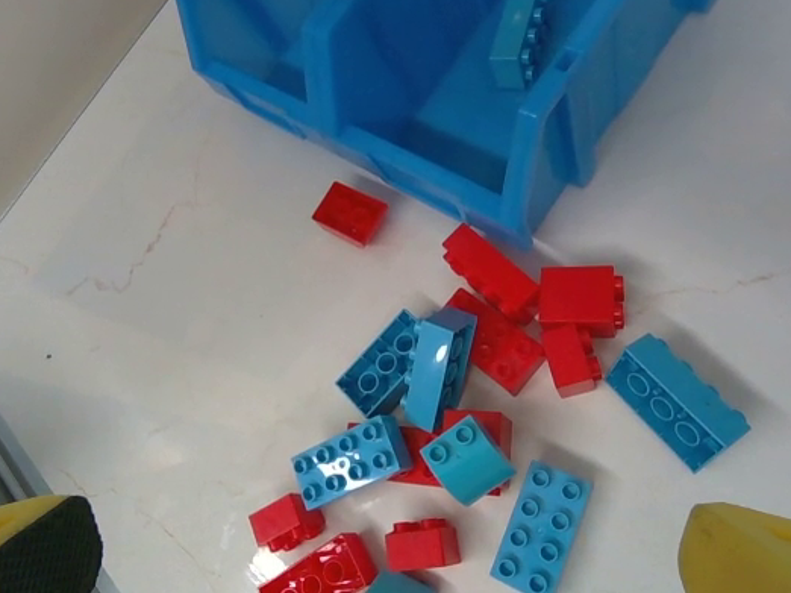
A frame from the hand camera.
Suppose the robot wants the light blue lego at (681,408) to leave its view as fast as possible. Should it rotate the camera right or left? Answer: left
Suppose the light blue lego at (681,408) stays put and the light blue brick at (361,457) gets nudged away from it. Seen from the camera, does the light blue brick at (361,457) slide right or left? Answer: left
